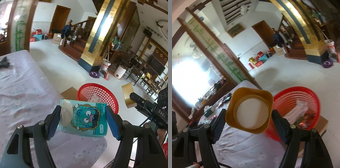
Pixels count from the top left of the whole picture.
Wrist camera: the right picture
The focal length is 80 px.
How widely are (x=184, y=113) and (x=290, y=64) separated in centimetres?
308.5

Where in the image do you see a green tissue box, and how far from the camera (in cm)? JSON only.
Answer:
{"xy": [208, 110], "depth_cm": 73.8}

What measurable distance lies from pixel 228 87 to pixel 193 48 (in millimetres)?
2400

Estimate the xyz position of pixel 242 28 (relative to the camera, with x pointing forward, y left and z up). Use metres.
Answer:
(3.750, 0.667, 3.260)

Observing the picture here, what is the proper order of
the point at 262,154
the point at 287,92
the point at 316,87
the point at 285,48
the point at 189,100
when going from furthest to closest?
the point at 285,48 → the point at 189,100 → the point at 316,87 → the point at 287,92 → the point at 262,154

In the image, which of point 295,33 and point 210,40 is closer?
point 210,40

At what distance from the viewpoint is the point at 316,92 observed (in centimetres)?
100.3

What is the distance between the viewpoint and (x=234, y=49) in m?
4.13

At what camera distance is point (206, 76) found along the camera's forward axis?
2362mm

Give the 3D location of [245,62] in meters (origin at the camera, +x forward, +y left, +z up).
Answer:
(4.466, 0.565, 1.283)

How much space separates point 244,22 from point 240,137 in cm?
514.1

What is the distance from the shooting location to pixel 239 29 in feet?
12.28

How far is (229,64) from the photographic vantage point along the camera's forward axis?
3.808 feet

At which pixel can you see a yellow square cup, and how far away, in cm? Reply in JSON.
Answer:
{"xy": [249, 110], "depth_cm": 10.5}

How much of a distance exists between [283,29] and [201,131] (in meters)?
3.49

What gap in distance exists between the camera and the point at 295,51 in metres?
2.24

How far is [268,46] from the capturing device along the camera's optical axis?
14.503ft

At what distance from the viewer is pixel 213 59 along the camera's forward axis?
991mm

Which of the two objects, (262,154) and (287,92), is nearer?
(262,154)
